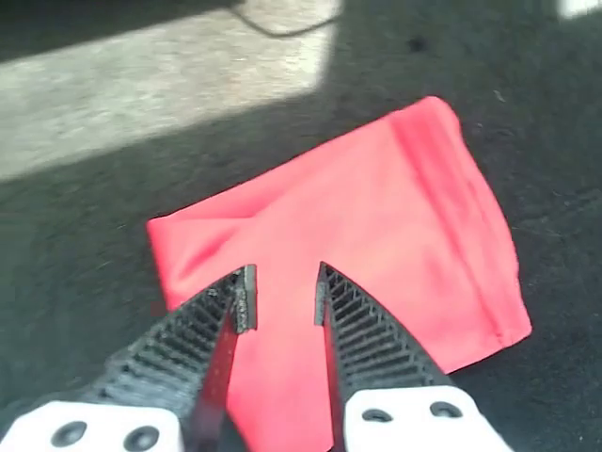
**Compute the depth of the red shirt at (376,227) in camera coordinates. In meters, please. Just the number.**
0.230

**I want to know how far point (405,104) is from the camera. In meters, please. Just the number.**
0.224

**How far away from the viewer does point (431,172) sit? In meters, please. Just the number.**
0.229

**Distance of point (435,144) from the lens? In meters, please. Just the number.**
0.228

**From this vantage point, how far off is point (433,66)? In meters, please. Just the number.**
0.223

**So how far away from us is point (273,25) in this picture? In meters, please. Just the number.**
0.217

